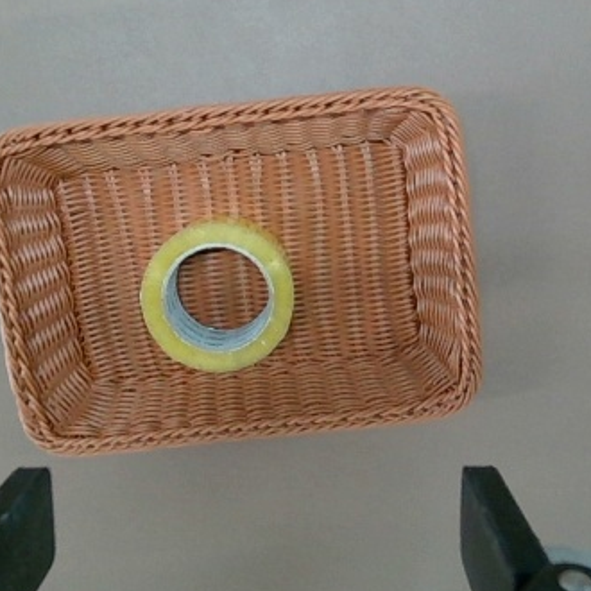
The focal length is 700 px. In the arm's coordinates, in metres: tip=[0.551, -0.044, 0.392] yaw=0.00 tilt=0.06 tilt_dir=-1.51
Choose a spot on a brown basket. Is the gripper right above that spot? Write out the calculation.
Brown basket: pixel (355, 178)
Going straight down, the gripper lands at: (288, 226)
Gap right in the image ≈ 0.053 m
Gap up in the image ≈ 0.037 m
Image right, in the arm's axes = (cos(yaw), sin(yaw)) = (cos(0.00), sin(0.00)) = (1.000, 0.000)
Image up, in the arm's axes = (-sin(yaw), cos(yaw)) = (0.000, 1.000)
Move = gap right * image right + gap up * image up = 0.053 * (1.000, 0.000) + 0.037 * (0.000, 1.000) = (0.053, 0.037) m
Target = tip + move = (0.551, -0.044) + (0.053, 0.037) = (0.604, -0.007) m
Distance to move = sqrt(0.053^2 + 0.037^2) = 0.065 m
Lined up (within 0.02 m)? 0.065 >= 0.02, so no
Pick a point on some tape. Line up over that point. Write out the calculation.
Tape: pixel (208, 348)
Going straight down, the gripper lands at: (288, 226)
Gap right in the image ≈ -0.061 m
Gap up in the image ≈ -0.083 m
Image right, in the arm's axes = (cos(yaw), sin(yaw)) = (cos(0.00), sin(0.00)) = (1.000, 0.000)
Image up, in the arm's axes = (-sin(yaw), cos(yaw)) = (0.000, 1.000)
Move = gap right * image right + gap up * image up = -0.061 * (1.000, 0.000) + (-0.083) * (0.000, 1.000) = (-0.061, -0.083) m
Target = tip + move = (0.551, -0.044) + (-0.061, -0.083) = (0.490, -0.127) m
Distance to move = sqrt((-0.061)^2 + (-0.083)^2) = 0.103 m
Lined up already (within 0.02 m)? 0.103 >= 0.02, so no
